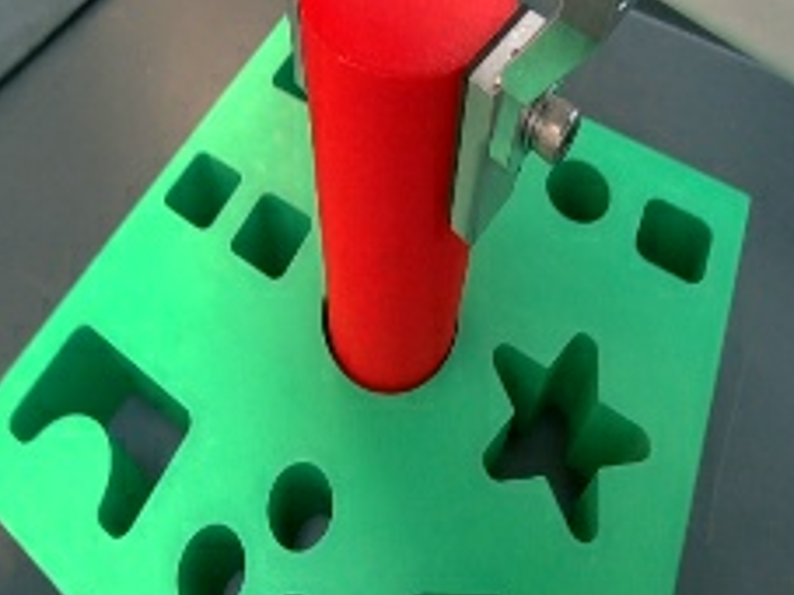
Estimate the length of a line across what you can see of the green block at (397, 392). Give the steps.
Actual size ≈ 24.3 cm
Opposite edges: (47, 323), (698, 453)
Size in the image = √((698 - 47)² + (453 - 323)²) = 664 px
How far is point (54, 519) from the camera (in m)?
0.182
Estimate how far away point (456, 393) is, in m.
0.195
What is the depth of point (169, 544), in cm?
17.7
